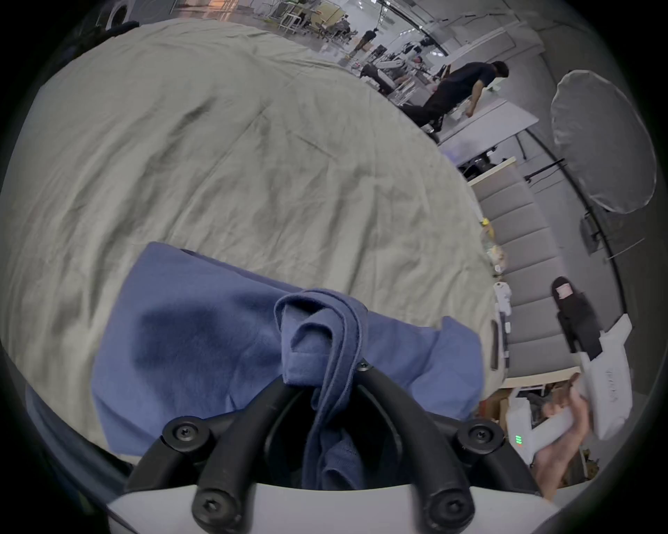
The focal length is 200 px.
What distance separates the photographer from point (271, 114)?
0.21 metres

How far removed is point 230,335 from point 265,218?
0.332ft

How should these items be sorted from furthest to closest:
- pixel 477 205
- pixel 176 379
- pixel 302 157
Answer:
pixel 477 205 > pixel 302 157 > pixel 176 379

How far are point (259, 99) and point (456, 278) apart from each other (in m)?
0.49

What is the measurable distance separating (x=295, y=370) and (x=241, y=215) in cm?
13.1

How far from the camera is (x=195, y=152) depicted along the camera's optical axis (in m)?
0.14

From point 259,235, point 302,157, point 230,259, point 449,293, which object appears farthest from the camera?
point 449,293

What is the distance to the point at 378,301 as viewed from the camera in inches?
8.44

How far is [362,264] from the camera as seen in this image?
0.21 metres

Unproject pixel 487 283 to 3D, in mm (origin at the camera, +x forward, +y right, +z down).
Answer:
(551, 529, 56)

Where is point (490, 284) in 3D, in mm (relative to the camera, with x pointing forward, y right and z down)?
(582, 575, 62)

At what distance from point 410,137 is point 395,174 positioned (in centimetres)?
37.4

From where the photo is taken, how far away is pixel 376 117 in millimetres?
432

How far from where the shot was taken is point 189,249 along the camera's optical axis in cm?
12.0

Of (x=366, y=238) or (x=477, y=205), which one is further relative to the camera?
(x=477, y=205)

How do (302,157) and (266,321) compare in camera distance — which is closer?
(266,321)

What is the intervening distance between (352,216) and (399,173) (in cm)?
22.1

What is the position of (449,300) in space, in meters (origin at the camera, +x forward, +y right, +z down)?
(0.326, 0.215, 0.060)

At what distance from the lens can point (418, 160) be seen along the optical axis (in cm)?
48.8

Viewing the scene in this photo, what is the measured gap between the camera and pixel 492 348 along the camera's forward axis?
17.61 inches

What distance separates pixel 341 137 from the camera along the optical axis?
28.2 cm

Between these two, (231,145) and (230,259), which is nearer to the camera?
(230,259)

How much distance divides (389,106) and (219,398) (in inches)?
36.52
